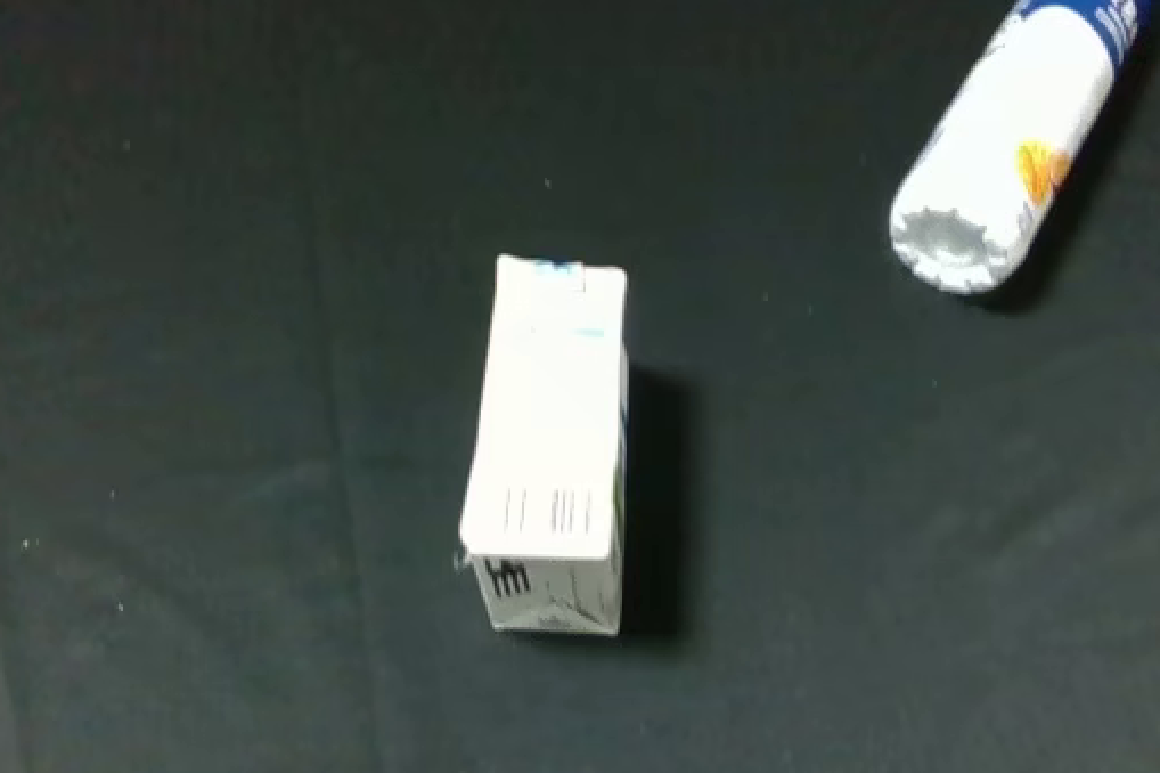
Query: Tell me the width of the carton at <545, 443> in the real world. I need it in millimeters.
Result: approx. 43 millimeters
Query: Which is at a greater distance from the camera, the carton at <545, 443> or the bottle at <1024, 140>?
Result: the bottle
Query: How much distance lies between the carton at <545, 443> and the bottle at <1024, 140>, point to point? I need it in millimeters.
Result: approx. 210 millimeters
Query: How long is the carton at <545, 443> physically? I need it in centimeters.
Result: approx. 11.7 centimeters
